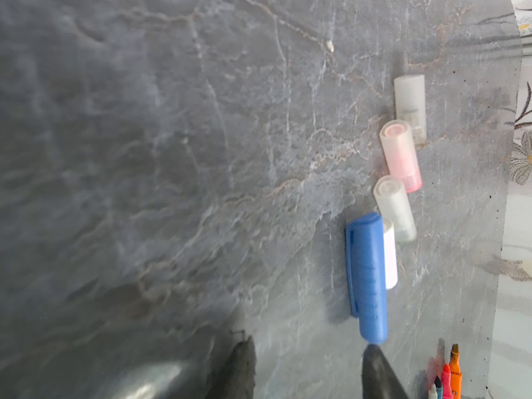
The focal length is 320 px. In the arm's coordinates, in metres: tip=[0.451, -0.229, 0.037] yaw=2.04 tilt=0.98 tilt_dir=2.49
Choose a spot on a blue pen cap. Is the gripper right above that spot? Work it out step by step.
Blue pen cap: at (364, 232)
Going straight down, the gripper lands at: (262, 333)
Offset right in the image: about 0.045 m
Offset up in the image: about 0.024 m
Image right, in the arm's axes = (cos(yaw), sin(yaw)) = (cos(2.04), sin(2.04)) = (-0.452, 0.892)
Image up, in the arm's axes = (-sin(yaw), cos(yaw)) = (-0.892, -0.452)
Move = offset right * image right + offset up * image up = 0.045 * (-0.452, 0.892) + 0.024 * (-0.892, -0.452) = (-0.042, 0.029) m
Target = tip + move = (0.451, -0.229) + (-0.042, 0.029) = (0.409, -0.200) m
Length of the move = sqrt((-0.042)^2 + 0.029^2) = 0.051 m
Lined up (within 0.02 m)? 0.051 >= 0.02, so no
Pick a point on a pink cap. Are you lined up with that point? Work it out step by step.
Pink cap: at (395, 136)
Going straight down, the gripper lands at: (262, 333)
Offset right in the image: about 0.079 m
Offset up in the image: about 0.062 m
Image right, in the arm's axes = (cos(yaw), sin(yaw)) = (cos(2.04), sin(2.04)) = (-0.452, 0.892)
Image up, in the arm's axes = (-sin(yaw), cos(yaw)) = (-0.892, -0.452)
Move = offset right * image right + offset up * image up = 0.079 * (-0.452, 0.892) + 0.062 * (-0.892, -0.452) = (-0.091, 0.042) m
Target = tip + move = (0.451, -0.229) + (-0.091, 0.042) = (0.360, -0.187) m
Length of the move = sqrt((-0.091)^2 + 0.042^2) = 0.100 m
Lined up (within 0.02 m)? 0.100 >= 0.02, so no
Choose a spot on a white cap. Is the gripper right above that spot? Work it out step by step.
White cap: at (392, 201)
Going straight down, the gripper lands at: (262, 333)
Offset right in the image: about 0.077 m
Offset up in the image: about 0.033 m
Image right, in the arm's axes = (cos(yaw), sin(yaw)) = (cos(2.04), sin(2.04)) = (-0.452, 0.892)
Image up, in the arm's axes = (-sin(yaw), cos(yaw)) = (-0.892, -0.452)
Move = offset right * image right + offset up * image up = 0.077 * (-0.452, 0.892) + 0.033 * (-0.892, -0.452) = (-0.064, 0.054) m
Target = tip + move = (0.451, -0.229) + (-0.064, 0.054) = (0.387, -0.175) m
Length of the move = sqrt((-0.064)^2 + 0.054^2) = 0.084 m
Lined up (within 0.02 m)? 0.084 >= 0.02, so no
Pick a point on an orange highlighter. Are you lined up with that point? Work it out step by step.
Orange highlighter: at (452, 367)
Going straight down, the gripper lands at: (262, 333)
Offset right in the image: about 0.249 m
Offset up in the image: about -0.148 m
Image right, in the arm's axes = (cos(yaw), sin(yaw)) = (cos(2.04), sin(2.04)) = (-0.452, 0.892)
Image up, in the arm's axes = (-sin(yaw), cos(yaw)) = (-0.892, -0.452)
Move = offset right * image right + offset up * image up = 0.249 * (-0.452, 0.892) + (-0.148) * (-0.892, -0.452) = (0.019, 0.289) m
Target = tip + move = (0.451, -0.229) + (0.019, 0.289) = (0.470, 0.060) m
Length of the move = sqrt(0.019^2 + 0.289^2) = 0.290 m
Lined up (within 0.02 m)? 0.290 >= 0.02, so no
